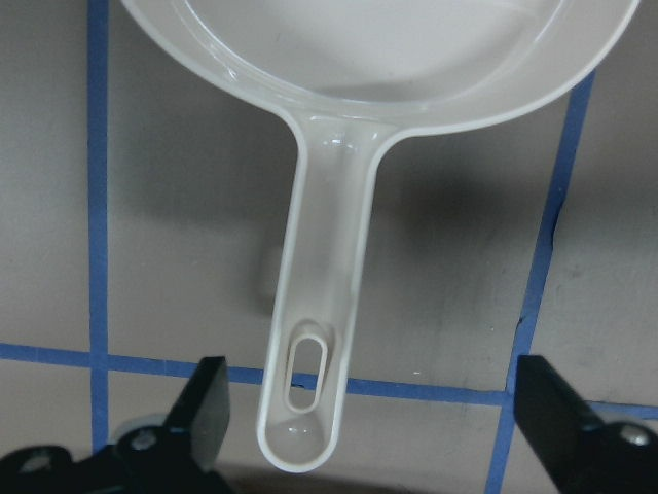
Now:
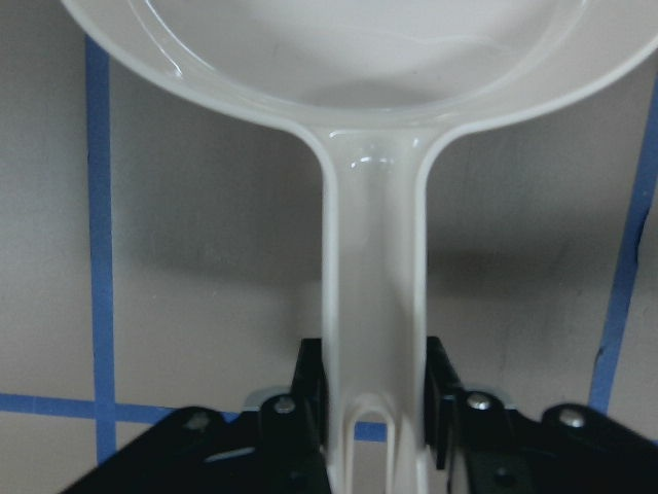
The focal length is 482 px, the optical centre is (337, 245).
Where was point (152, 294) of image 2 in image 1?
[141, 262]
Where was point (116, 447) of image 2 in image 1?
[108, 392]
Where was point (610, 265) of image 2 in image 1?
[530, 248]
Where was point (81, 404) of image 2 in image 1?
[78, 355]
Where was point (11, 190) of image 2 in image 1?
[20, 169]
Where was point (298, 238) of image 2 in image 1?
[268, 217]
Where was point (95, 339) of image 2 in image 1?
[91, 299]
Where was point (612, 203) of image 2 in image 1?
[532, 196]
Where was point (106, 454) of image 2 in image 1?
[98, 399]
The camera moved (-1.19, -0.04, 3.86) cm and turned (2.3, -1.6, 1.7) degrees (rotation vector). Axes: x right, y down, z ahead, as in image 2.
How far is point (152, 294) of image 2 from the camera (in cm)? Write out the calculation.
Match in image 1: (141, 262)
Lens distortion: small
Corrected for the turn = (141, 262) rotated by (-2.3, 1.6, -1.7) degrees = (157, 287)
Shift in y = 287 - 294 = -7 px, too small to triangulate
Depth ~ 21.7 cm
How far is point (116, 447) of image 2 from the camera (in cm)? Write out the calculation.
Match in image 1: (108, 392)
Lens distortion: small
Corrected for the turn = (108, 392) rotated by (-2.3, 1.6, -1.7) degrees = (126, 418)
Shift in y = 418 - 447 = -29 px
Pixels from centre = 418 - 245 = 173 px
Depth = (focal length * move down - pixels from centre * move ahead) / shift = (482 * (-0.04) - 173 * 3.86) / (-29) = (-19.28 - 667.78) / (-29) = -687.06 / (-29) = 23.7 cm
